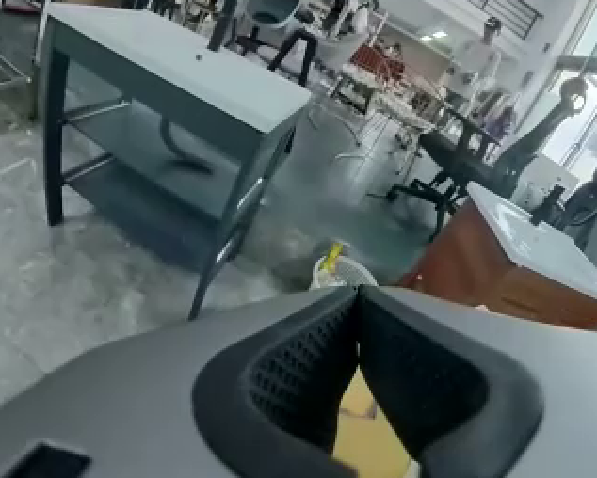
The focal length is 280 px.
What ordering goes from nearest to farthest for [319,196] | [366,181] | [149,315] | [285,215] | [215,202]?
[215,202]
[149,315]
[285,215]
[319,196]
[366,181]

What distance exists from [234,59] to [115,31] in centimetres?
38.0

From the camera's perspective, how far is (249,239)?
1317 mm

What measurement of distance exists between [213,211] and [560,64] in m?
6.618

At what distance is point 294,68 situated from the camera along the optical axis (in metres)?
1.332

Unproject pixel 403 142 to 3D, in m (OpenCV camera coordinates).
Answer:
(1.173, -1.056, 2.888)

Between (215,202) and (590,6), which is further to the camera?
(590,6)

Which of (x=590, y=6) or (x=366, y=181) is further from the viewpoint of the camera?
(x=590, y=6)

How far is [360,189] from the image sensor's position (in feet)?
5.528

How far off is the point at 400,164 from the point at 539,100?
4.354m

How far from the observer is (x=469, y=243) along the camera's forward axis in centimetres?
85.8

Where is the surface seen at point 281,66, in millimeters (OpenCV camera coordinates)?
(-120, -881, 1306)

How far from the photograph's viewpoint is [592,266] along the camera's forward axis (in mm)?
820

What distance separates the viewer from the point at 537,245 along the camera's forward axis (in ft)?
2.429

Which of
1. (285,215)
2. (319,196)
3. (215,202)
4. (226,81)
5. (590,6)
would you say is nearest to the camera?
(226,81)

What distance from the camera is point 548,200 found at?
0.864m

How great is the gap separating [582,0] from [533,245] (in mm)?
6721

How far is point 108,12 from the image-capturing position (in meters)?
0.658

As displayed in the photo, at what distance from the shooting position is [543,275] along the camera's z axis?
62.5 cm

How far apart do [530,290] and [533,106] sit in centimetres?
566.3

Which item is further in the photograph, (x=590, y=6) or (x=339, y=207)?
(x=590, y=6)

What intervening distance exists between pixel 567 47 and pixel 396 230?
20.005 ft

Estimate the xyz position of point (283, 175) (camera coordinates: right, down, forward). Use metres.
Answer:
(-0.081, -0.312, 1.424)
